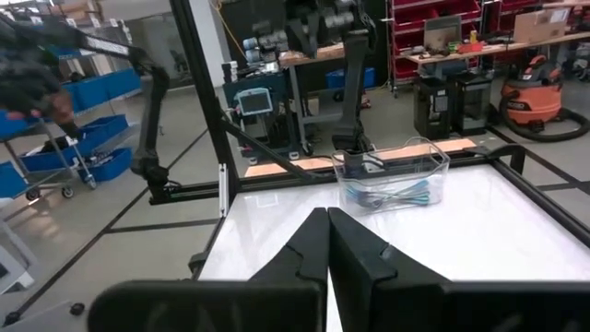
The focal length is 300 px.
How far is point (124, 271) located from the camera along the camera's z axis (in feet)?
6.533

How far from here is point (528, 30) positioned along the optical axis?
8.777 feet

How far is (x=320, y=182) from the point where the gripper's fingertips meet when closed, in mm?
754

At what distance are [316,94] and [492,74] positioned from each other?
1.818 m

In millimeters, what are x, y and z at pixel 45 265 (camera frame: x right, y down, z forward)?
(-1873, 727, 2199)

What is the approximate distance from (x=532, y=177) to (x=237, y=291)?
2724 millimetres

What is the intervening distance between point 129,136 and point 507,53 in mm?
4829

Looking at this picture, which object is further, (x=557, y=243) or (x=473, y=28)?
(x=473, y=28)

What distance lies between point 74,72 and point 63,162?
1147 mm

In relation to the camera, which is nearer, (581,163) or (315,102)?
(581,163)

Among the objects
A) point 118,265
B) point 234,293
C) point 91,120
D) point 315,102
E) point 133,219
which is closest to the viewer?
point 234,293

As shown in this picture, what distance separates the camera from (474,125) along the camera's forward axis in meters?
2.962

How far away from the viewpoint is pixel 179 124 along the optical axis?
5.039 m

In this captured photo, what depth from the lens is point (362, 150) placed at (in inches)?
32.23

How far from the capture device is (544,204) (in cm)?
61.0

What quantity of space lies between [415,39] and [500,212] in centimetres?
429.1

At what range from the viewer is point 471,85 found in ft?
9.138

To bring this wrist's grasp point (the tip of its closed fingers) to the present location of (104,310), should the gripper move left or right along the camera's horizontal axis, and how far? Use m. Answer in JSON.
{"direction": "left", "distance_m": 0.034}

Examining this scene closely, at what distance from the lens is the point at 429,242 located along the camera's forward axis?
58.4cm

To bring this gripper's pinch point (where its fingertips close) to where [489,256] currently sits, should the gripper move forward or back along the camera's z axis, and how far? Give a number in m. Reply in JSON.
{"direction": "forward", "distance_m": 0.419}

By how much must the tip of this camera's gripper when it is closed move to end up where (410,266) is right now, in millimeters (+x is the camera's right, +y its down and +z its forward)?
(14, 3, -46)

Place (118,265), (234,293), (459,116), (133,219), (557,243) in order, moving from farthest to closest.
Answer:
1. (459,116)
2. (133,219)
3. (118,265)
4. (557,243)
5. (234,293)

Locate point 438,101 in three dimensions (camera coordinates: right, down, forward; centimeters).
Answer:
(137.7, -63.8, 286.3)

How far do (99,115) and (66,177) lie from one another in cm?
111.4

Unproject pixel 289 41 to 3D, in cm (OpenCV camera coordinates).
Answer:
(-1.2, -22.1, 52.1)

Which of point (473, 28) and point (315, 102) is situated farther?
point (473, 28)

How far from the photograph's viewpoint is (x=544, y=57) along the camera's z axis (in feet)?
9.037
